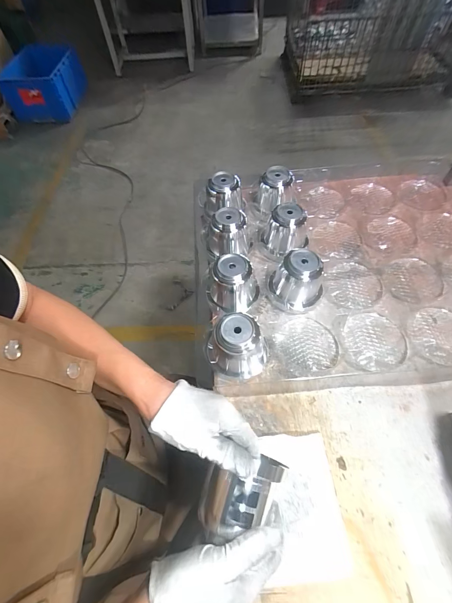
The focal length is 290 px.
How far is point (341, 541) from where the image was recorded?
32.6 cm

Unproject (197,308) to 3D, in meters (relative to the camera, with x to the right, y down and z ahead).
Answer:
(-0.131, 0.034, 1.319)

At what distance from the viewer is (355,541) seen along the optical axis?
0.326 meters

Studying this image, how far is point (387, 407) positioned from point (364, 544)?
0.534 ft

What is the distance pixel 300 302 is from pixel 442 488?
11.48 inches

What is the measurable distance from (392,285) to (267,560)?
439 millimetres

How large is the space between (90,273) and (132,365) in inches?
53.32

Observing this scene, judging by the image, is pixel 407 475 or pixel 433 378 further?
pixel 433 378

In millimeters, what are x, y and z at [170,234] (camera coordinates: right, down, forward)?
(-312, -379, 1623)

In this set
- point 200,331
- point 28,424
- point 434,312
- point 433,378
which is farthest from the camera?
point 200,331

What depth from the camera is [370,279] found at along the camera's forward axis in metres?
0.514

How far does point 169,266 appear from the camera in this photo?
1.452 m

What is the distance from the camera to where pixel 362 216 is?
1.937 feet

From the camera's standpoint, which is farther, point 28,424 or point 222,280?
point 222,280

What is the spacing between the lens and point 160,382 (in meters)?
0.292

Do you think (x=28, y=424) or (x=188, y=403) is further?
(x=188, y=403)

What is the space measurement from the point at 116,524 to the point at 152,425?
149 millimetres

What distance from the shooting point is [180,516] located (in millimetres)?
425

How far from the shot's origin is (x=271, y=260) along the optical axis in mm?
534

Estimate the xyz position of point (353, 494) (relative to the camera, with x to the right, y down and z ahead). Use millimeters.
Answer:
(156, 235, 350)

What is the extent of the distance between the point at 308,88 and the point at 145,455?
279.3 centimetres

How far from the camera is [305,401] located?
407 millimetres

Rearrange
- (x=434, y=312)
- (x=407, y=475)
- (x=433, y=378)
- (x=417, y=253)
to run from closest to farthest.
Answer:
(x=407, y=475)
(x=433, y=378)
(x=434, y=312)
(x=417, y=253)
